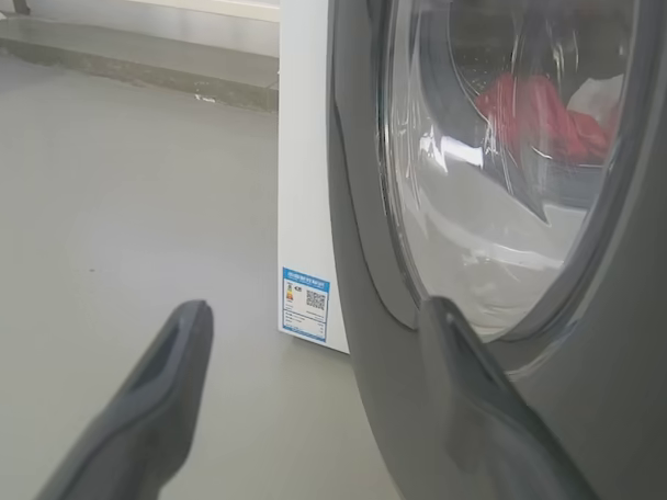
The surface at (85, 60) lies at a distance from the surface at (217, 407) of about 1149 millimeters.
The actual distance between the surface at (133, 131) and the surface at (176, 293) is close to 593 millimeters.
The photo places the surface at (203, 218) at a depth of 962 millimeters.
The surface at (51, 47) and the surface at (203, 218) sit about 851 millimeters from each other.
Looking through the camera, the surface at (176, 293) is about 806 millimeters away.
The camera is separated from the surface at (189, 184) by 1050 millimeters.
